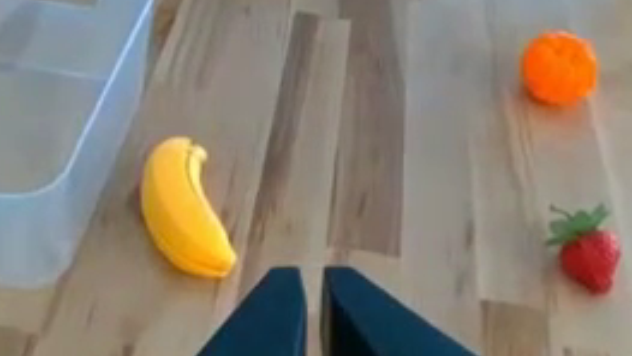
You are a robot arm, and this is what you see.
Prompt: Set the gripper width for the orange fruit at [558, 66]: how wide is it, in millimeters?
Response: 50

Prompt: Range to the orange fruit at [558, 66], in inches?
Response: 21.3

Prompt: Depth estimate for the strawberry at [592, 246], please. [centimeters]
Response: 43.6

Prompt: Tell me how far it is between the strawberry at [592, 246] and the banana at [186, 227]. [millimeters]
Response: 227

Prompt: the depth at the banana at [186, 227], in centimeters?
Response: 41.4

